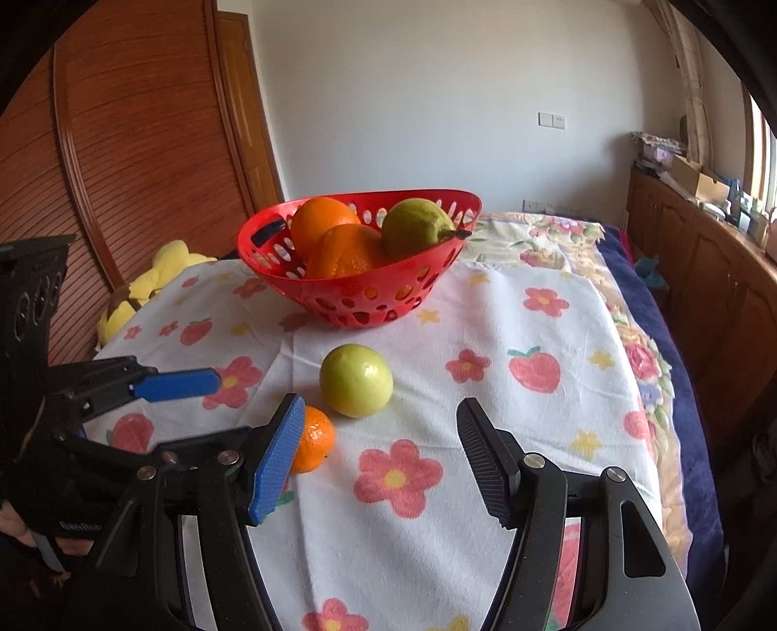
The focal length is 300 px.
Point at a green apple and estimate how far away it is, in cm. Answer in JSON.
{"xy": [357, 381], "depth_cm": 18.5}
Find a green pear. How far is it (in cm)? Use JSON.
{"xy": [417, 228], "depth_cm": 20.9}
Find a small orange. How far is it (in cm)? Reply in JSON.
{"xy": [314, 439], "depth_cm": 16.6}
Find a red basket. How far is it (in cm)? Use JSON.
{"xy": [388, 287], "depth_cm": 21.8}
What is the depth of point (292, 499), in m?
0.166
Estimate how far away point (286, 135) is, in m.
1.839
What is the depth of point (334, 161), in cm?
191.2
